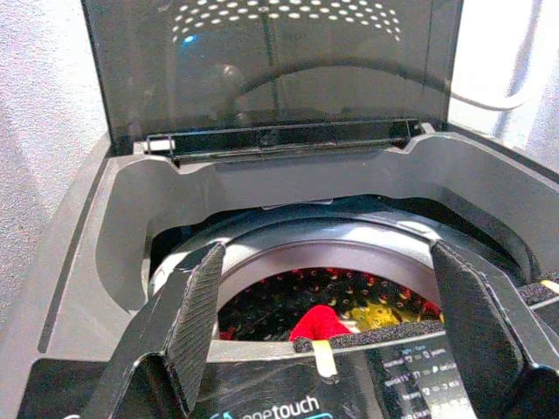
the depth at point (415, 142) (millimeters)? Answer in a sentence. Measured from the camera, point (415, 142) is 482 mm away.
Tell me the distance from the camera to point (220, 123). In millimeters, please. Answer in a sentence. The depth at point (220, 123) is 450 mm.
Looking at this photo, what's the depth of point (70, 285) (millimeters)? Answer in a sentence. The range from the camera to point (70, 285) is 230 mm.
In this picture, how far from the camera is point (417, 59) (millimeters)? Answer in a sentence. The depth at point (417, 59) is 475 mm.
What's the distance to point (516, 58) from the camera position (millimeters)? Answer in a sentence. From where the picture was taken, point (516, 58) is about 712 mm away.
